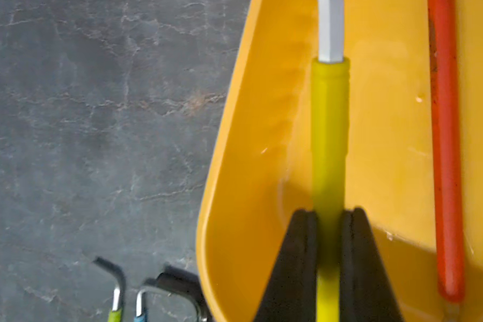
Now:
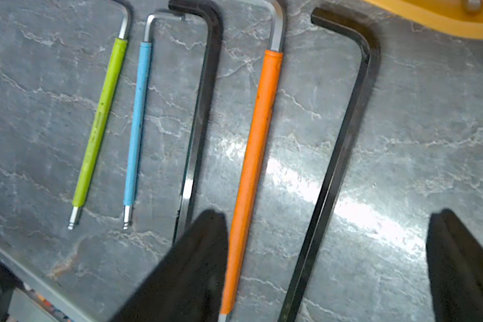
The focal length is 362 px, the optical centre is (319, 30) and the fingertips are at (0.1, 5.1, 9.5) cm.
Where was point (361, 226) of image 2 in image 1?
out of view
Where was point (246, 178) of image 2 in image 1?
out of view
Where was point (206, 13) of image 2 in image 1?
[194, 290]
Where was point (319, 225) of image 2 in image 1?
out of view
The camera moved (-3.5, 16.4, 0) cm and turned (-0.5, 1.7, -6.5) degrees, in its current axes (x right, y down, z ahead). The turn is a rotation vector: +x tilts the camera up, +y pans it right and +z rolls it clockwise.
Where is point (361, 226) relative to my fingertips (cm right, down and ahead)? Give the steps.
In image 1: out of view, so can't triangulate
Depth by eye ≈ 21.7 cm
Right of the camera ≈ 2.5 cm
Down from the camera ≈ 11.0 cm
Offset = (right, down, depth) - fingertips = (2.5, 11.0, 21.7) - (0.1, 5.1, 9.5) = (2.4, 5.9, 12.2) cm
Between the fingers? no
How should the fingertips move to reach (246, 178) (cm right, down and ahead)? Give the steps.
In image 1: out of view, so can't triangulate
Depth by eye ≈ 22.6 cm
Right of the camera ≈ -4.6 cm
Down from the camera ≈ 8.6 cm
Offset = (right, down, depth) - fingertips = (-4.6, 8.6, 22.6) - (0.1, 5.1, 9.5) = (-4.7, 3.5, 13.1) cm
Between the fingers? no
